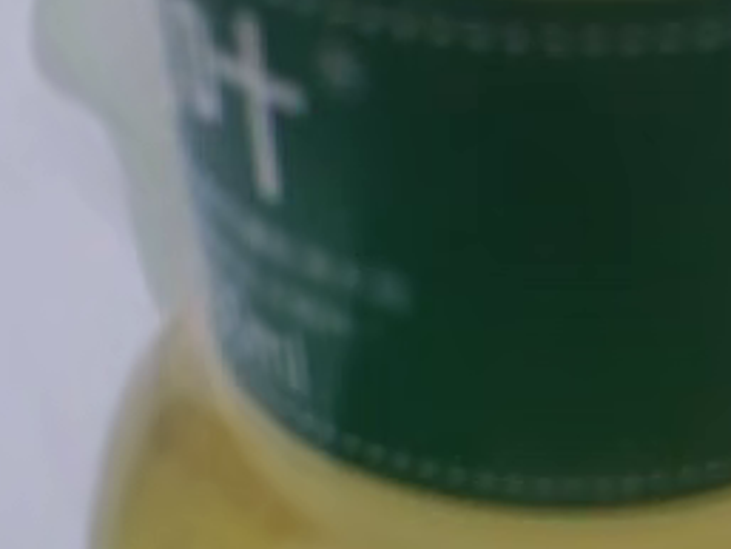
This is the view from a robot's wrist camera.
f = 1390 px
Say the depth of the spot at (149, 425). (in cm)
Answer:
The spot at (149, 425) has a depth from the camera of 26.4 centimetres.
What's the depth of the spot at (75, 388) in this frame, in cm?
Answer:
Seen from the camera, the spot at (75, 388) lies at a depth of 27.3 centimetres.
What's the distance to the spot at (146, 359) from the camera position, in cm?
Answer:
The estimated depth of the spot at (146, 359) from the camera is 27.3 centimetres.
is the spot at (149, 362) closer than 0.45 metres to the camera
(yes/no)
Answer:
Yes
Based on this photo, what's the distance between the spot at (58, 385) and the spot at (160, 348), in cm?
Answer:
From the spot at (58, 385) to the spot at (160, 348) it is 2.0 centimetres.
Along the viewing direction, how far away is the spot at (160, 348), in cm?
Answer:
Along the camera's viewing axis, the spot at (160, 348) is 27.4 centimetres out.
